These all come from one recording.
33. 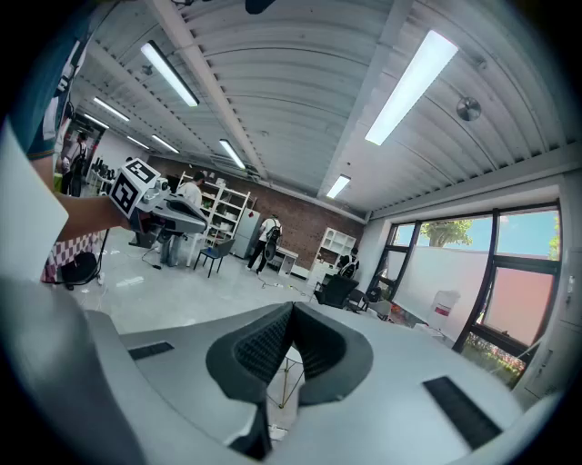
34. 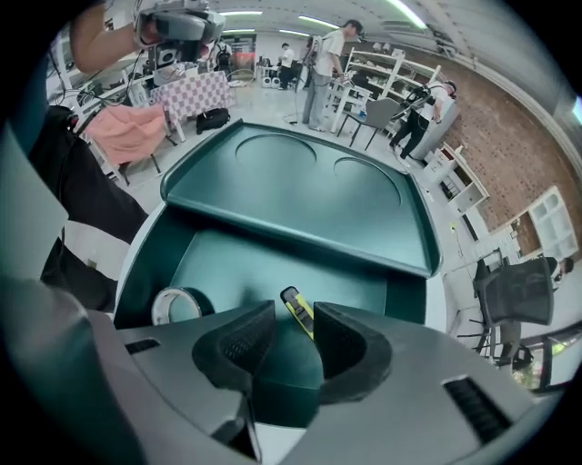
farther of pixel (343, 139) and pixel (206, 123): pixel (343, 139)
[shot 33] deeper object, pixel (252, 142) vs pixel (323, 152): pixel (252, 142)
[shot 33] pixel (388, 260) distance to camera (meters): 3.47
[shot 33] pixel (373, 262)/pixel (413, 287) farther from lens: pixel (373, 262)
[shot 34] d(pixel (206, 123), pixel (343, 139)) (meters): 2.16
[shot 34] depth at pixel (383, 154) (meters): 2.02
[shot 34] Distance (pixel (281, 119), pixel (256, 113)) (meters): 0.54
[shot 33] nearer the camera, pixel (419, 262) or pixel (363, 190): pixel (419, 262)
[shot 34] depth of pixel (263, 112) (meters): 2.16
